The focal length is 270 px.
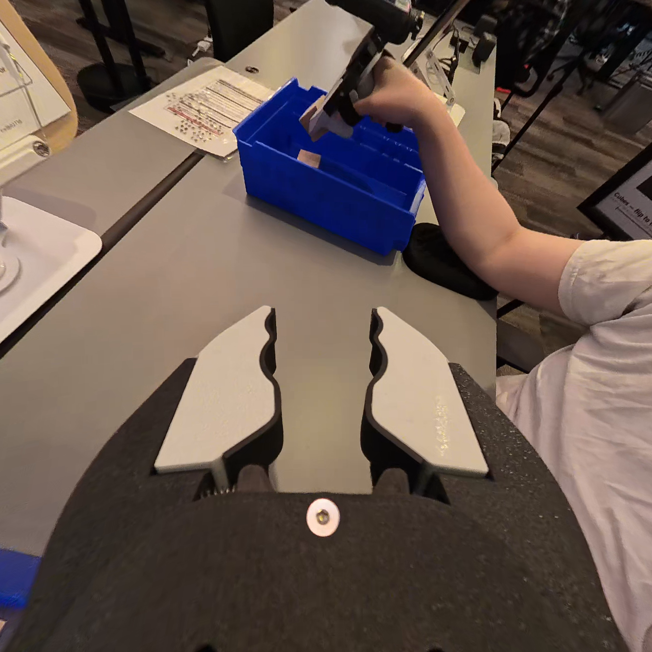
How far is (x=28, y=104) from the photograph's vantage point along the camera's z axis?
0.802ft

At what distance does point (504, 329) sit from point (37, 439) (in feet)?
2.494

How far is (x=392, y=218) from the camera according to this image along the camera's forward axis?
39.8cm

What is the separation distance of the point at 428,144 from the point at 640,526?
47.5 centimetres

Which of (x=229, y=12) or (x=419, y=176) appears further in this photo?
(x=229, y=12)

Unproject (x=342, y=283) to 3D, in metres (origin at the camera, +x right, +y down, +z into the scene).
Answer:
(0.026, -0.067, 0.429)

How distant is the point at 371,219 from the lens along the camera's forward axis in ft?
1.360

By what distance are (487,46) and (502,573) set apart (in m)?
1.638

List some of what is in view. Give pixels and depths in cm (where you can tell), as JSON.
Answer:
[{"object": "cube", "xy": [309, 158]}, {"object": "bin", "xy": [328, 197], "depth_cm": 41.0}]

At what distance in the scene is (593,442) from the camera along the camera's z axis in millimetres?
290

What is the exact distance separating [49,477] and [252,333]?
0.307 metres

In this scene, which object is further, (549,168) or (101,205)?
(549,168)

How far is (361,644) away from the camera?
0.121 feet

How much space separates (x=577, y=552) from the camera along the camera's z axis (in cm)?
4.9

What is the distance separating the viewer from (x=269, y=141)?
0.475 meters

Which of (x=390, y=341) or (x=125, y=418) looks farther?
(x=125, y=418)

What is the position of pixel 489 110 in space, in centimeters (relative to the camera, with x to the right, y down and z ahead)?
(54.8, -72.1, 91.5)

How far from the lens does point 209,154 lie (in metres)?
0.494
